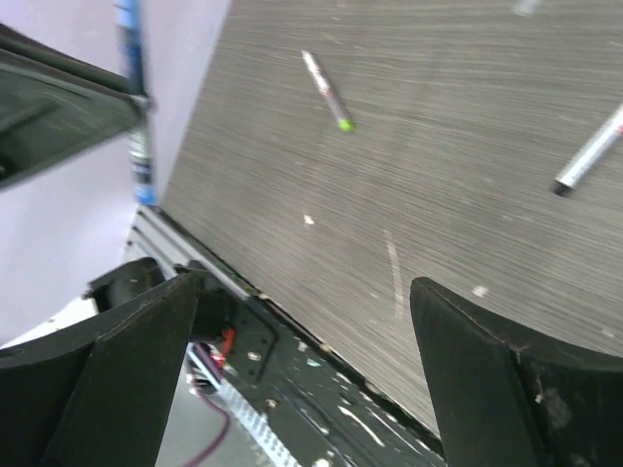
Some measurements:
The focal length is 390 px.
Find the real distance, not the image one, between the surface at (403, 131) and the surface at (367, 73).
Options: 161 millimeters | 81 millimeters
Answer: 81 millimeters
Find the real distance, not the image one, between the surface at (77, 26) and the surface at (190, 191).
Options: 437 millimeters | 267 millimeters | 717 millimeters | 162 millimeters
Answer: 267 millimeters
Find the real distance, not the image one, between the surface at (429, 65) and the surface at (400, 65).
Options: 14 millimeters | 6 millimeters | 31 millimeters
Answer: 31 millimeters
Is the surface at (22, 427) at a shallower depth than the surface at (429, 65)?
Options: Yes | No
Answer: Yes
